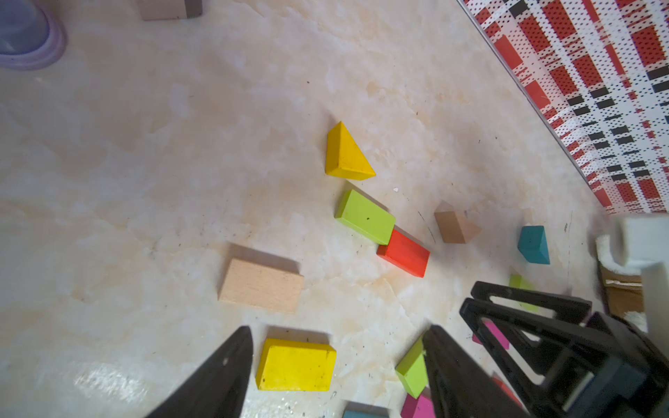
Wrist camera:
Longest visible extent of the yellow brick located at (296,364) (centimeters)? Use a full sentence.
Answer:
Based on the photo, the length of the yellow brick located at (296,364) is estimated at 6.2 centimeters.
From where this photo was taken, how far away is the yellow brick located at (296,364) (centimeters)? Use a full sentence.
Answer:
Relative to the camera, the yellow brick located at (296,364) sits at a depth of 18.8 centimeters.
